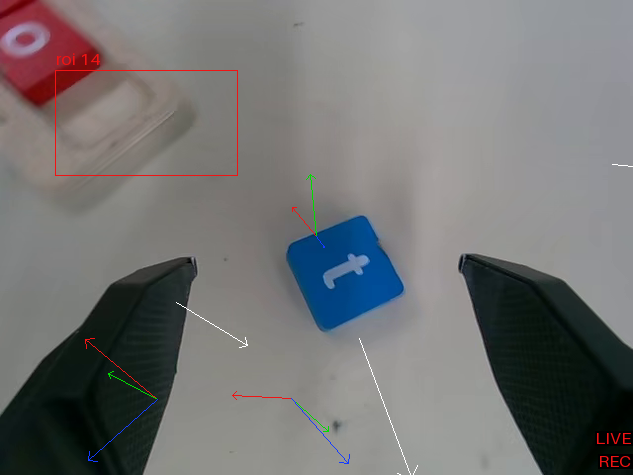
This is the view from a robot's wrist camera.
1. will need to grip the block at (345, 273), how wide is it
35 millimetres
